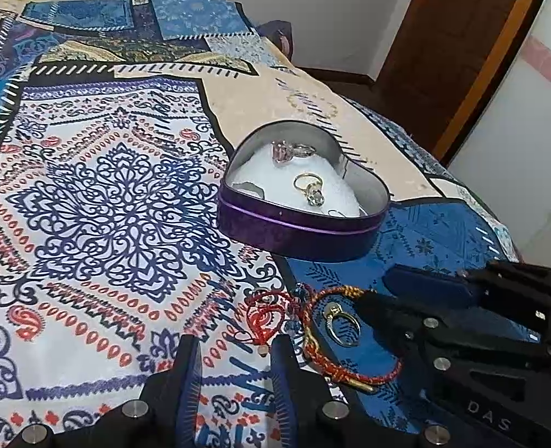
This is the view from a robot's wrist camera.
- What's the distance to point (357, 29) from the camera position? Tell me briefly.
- Around 179.8 cm.
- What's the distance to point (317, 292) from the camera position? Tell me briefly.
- Around 17.9 cm.
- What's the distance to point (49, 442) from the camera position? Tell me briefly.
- Around 5.1 cm.
